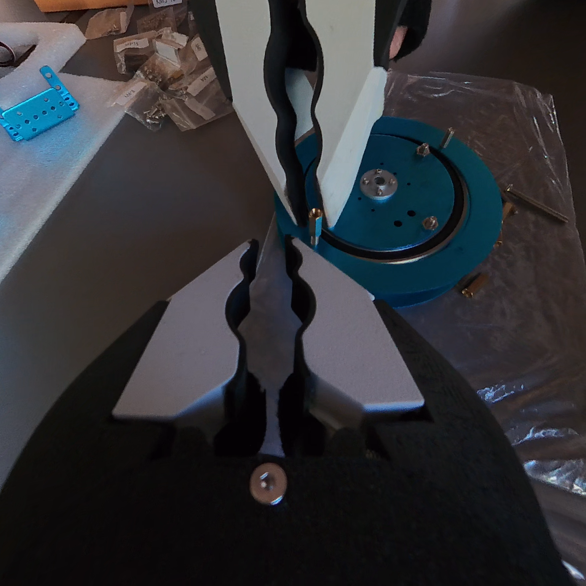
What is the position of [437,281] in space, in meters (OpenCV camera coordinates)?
(0.068, -0.006, 0.149)

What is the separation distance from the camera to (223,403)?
0.070 meters

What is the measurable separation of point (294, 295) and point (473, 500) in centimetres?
7.3

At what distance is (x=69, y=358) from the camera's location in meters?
0.165

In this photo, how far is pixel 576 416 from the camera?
0.495 ft

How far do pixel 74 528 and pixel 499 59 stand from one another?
356mm

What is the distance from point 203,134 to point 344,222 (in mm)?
143

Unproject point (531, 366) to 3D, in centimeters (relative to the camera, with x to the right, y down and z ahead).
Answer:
(11.4, 3.4, 15.9)

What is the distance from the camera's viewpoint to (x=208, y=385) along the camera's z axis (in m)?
0.070

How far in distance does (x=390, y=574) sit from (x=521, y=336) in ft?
0.516

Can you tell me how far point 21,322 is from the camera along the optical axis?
0.566ft

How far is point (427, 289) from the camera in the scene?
0.148 meters

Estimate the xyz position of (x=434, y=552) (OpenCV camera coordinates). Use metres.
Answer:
(0.019, 0.036, 0.047)

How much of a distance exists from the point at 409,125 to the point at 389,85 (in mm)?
79

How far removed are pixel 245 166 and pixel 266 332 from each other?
4.78 inches

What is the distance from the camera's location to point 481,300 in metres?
0.171

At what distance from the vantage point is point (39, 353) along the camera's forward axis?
0.544ft

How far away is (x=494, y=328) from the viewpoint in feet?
0.544
